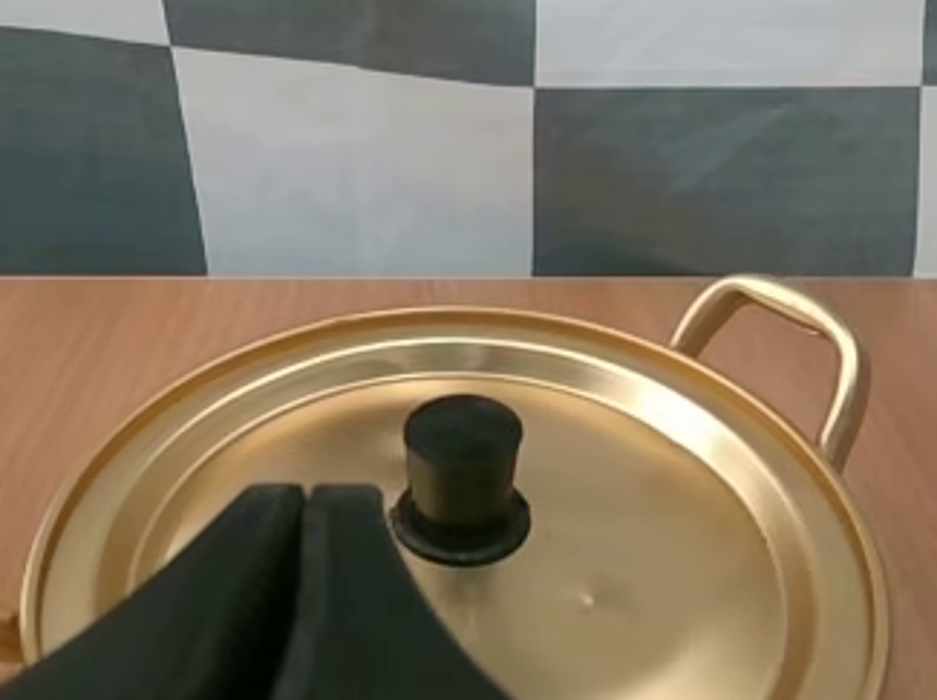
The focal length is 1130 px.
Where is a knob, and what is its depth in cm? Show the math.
Pixel: (462, 473)
Endpoints: (461, 396), (461, 568)
Apparent size = 568 - 396 = 172 px
True size: about 3.4 cm
Distance = focal length * true size / apparent size = 1130 * 3.4 / 172 = 22.3 cm
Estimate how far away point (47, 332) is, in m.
0.433
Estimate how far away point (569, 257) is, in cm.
47.2
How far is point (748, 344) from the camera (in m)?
0.416
